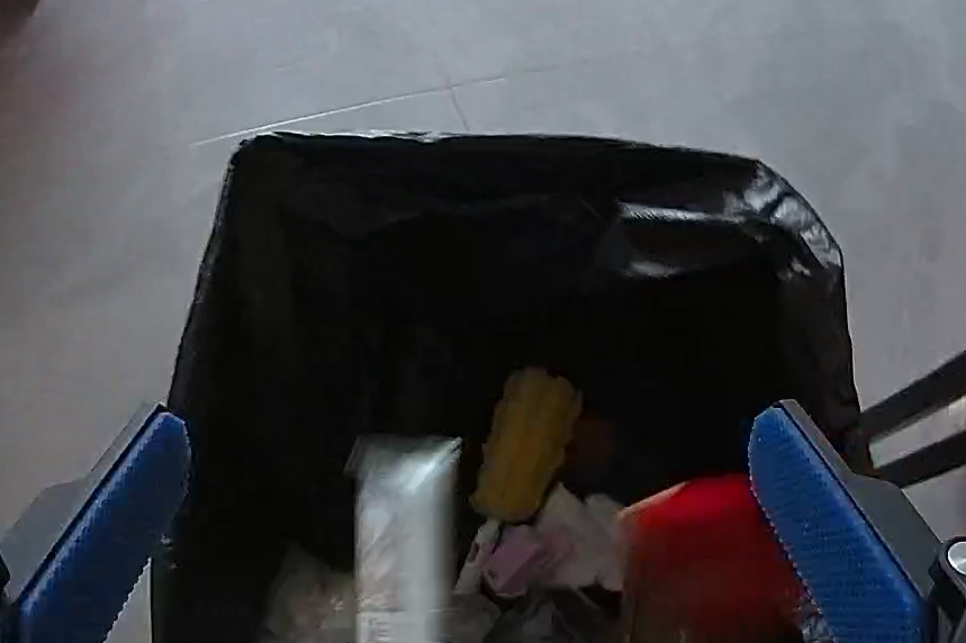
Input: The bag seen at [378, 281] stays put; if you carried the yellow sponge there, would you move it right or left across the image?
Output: left
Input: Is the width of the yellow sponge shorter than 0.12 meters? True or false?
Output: true
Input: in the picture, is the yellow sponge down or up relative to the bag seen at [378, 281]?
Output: down
